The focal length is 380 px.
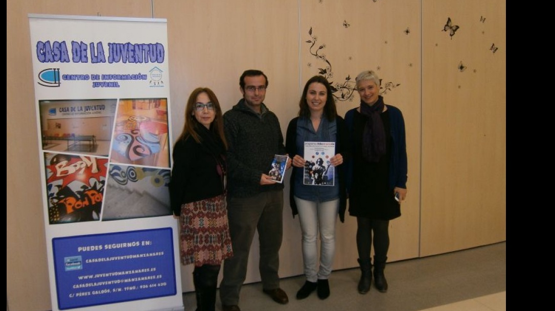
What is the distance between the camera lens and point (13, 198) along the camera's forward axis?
108 inches

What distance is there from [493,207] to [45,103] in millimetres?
4542

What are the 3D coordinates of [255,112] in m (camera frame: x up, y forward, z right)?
(0.31, 2.73, -0.16)

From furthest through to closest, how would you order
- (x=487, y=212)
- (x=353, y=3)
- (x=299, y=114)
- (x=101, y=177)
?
(x=487, y=212)
(x=353, y=3)
(x=299, y=114)
(x=101, y=177)

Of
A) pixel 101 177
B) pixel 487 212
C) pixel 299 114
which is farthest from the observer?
pixel 487 212

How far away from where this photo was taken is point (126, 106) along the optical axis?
251 cm

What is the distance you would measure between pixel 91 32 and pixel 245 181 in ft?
4.64

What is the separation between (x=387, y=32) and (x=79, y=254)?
3.26 metres

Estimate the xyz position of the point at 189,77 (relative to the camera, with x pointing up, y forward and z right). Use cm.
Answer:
(65, 310, -73)

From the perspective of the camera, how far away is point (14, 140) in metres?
2.72

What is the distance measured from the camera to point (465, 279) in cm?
348

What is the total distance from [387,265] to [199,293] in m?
2.11

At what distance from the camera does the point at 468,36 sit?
4083 mm

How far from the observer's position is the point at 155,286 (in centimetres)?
263

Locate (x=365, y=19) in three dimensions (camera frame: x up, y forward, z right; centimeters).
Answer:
(128, 361, 82)

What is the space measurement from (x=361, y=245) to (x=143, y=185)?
1836 mm

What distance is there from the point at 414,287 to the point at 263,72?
2263mm

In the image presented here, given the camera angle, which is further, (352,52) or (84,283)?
(352,52)

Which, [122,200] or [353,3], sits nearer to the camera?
[122,200]

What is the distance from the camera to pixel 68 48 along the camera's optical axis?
7.81 feet

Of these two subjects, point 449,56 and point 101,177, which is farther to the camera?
point 449,56

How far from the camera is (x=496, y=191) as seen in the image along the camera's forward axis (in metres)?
4.44

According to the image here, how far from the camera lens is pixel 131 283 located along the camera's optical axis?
2581 millimetres
